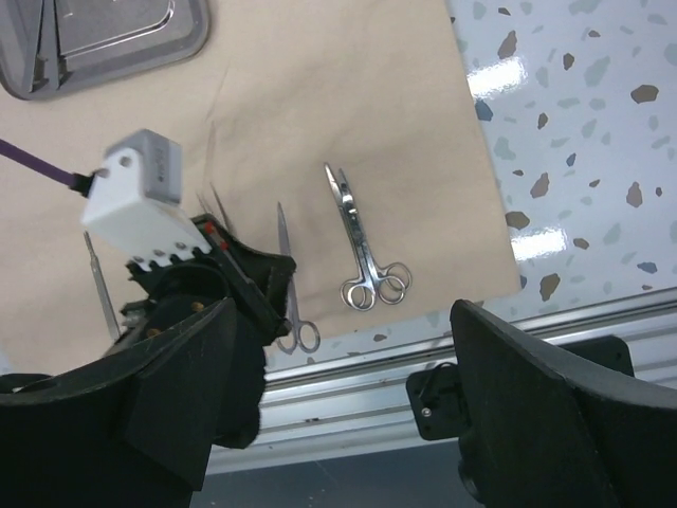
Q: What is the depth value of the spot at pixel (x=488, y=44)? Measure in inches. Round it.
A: 13
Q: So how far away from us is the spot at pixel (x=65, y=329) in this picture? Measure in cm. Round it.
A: 49
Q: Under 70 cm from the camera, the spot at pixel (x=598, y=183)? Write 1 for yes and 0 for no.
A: 1
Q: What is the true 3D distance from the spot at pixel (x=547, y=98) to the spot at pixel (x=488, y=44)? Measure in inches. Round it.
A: 3
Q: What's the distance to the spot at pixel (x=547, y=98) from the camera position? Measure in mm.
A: 341
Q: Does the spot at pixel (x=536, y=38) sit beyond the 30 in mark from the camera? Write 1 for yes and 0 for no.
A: 0
